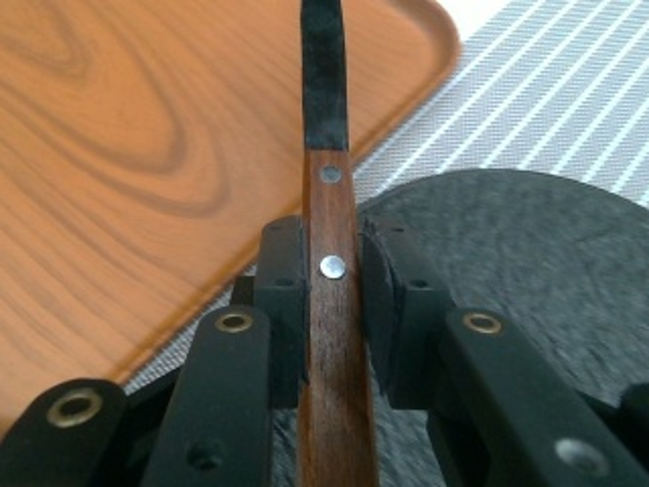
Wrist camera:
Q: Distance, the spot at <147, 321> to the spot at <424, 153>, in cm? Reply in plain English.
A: The real-world distance between the spot at <147, 321> and the spot at <424, 153> is approximately 13.8 cm.
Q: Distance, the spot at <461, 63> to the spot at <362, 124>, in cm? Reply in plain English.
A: The real-world distance between the spot at <461, 63> and the spot at <362, 124> is approximately 6.8 cm.
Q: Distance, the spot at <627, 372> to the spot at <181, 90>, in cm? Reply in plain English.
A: The real-world distance between the spot at <627, 372> and the spot at <181, 90> is approximately 21.3 cm.
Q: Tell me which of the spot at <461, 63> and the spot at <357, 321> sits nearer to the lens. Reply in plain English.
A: Of the spot at <461, 63> and the spot at <357, 321>, the one in front from the camera's view is the spot at <357, 321>.
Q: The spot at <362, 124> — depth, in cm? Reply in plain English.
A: From the viewpoint of this photo, the spot at <362, 124> is 19.9 cm away.
